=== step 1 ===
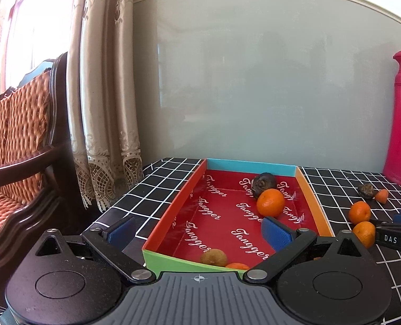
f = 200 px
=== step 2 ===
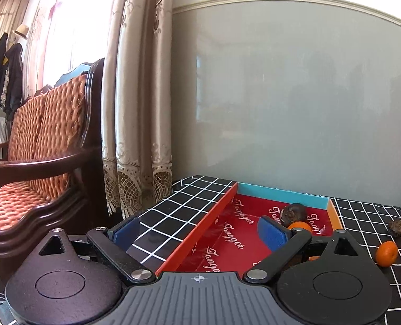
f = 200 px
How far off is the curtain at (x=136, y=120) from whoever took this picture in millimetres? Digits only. 513
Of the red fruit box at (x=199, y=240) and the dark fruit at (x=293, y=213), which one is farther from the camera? dark fruit
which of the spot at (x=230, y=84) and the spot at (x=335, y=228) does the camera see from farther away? spot at (x=230, y=84)
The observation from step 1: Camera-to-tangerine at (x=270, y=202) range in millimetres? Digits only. 261
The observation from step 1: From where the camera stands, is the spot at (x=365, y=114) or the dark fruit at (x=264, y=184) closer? dark fruit at (x=264, y=184)
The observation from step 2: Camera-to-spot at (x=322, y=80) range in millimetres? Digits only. 403
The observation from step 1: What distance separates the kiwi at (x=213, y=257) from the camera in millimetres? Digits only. 177
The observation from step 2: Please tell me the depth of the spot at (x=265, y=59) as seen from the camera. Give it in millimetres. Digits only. 455
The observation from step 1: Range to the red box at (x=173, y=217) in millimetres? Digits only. 212
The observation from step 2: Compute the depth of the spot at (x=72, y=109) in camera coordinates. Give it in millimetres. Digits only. 589
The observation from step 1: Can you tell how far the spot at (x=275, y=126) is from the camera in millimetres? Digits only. 504
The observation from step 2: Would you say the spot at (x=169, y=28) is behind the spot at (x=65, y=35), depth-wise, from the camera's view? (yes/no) no
